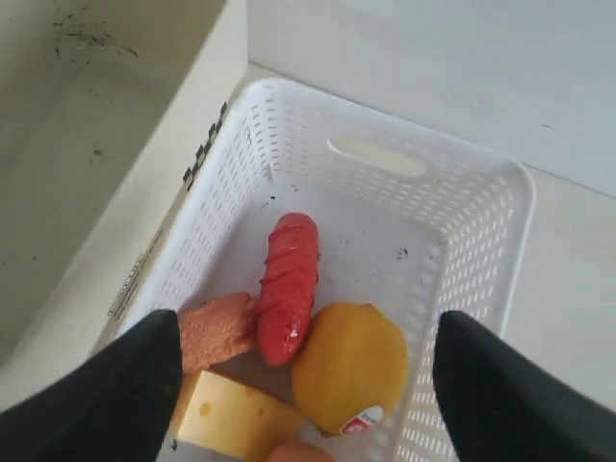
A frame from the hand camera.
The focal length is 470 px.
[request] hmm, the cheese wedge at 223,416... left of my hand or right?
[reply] left
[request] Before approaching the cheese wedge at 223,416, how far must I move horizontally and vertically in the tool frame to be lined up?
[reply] 0.038 m to the left; 0.100 m down
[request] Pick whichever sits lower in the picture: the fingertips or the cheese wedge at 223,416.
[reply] the cheese wedge at 223,416
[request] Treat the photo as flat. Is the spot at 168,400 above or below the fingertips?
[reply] below
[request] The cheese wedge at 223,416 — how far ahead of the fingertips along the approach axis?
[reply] 0.079 m
